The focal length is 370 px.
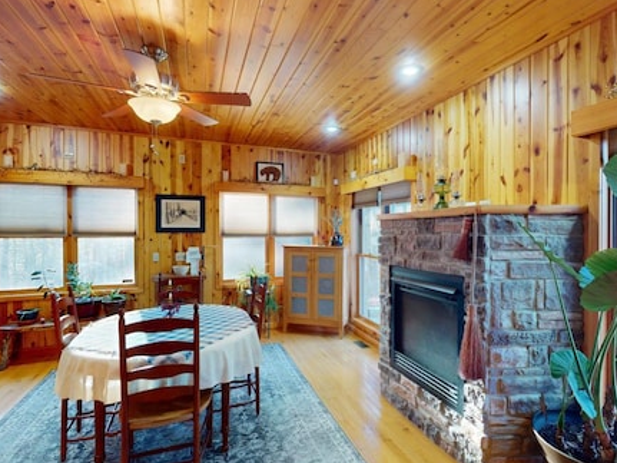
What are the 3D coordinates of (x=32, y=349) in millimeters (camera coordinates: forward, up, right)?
(4482, -1333, -3099)

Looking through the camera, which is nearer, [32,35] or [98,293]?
[32,35]

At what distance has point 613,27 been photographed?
189 cm

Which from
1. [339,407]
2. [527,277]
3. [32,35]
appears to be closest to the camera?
[527,277]

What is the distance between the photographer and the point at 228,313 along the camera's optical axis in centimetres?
311

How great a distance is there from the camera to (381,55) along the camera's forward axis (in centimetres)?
253

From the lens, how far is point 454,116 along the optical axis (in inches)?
126

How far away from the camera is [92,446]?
2.64 metres

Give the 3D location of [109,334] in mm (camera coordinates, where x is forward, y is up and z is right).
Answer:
(2543, -677, -1287)

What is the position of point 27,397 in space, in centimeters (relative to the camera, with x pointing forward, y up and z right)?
(341, -143, -239)

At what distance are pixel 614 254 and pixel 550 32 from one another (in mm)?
1492

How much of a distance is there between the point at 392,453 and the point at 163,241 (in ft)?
12.7

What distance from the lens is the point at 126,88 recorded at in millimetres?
3268

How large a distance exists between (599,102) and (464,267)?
1.21m

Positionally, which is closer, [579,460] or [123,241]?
[579,460]

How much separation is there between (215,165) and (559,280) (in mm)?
4396

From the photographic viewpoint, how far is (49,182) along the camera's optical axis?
4.61 metres

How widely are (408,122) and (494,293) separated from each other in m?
2.42

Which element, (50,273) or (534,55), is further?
(50,273)

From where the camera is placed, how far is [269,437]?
103 inches

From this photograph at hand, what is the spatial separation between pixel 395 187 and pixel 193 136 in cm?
273

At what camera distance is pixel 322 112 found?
12.5 ft

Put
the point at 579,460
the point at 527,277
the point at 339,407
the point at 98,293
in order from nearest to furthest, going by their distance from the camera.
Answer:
the point at 579,460
the point at 527,277
the point at 339,407
the point at 98,293
